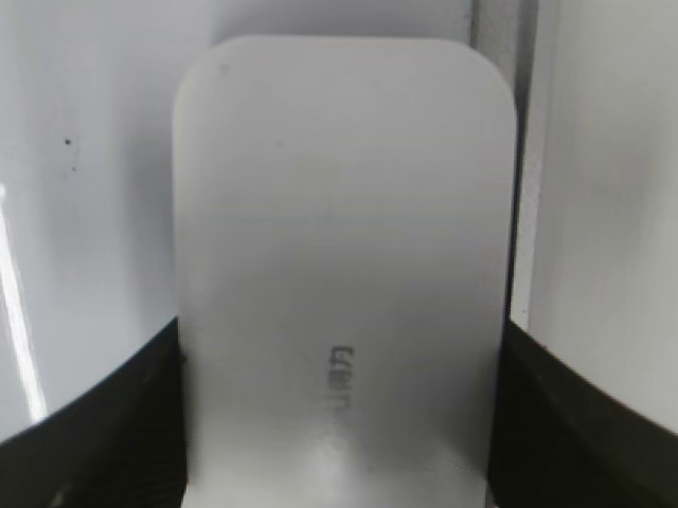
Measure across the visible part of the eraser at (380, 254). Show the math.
Real size ≈ 6.0 cm
Edges: (175, 254), (507, 254)
Apparent size = 507 − 175 = 332 px
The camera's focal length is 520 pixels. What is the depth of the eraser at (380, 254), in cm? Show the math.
Depth = focal length × real size / apparent size = 520 × 6.0 / 332 = 9.4 cm
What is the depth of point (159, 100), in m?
0.130
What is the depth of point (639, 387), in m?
0.155
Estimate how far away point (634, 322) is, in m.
0.149
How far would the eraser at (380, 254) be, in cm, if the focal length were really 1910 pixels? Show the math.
Depth = focal length × real size / apparent size = 1910 × 6.0 / 332 = 34.5 cm
